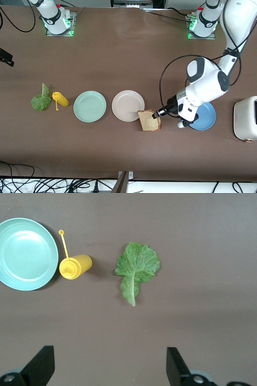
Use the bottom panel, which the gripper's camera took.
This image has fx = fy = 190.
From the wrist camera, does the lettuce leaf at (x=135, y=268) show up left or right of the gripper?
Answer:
right
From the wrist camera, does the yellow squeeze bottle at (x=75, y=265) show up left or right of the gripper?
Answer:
left
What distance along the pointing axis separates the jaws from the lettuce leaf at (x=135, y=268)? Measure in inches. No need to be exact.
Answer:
15
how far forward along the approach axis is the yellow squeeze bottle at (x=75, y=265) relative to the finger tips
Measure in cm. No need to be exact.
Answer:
25
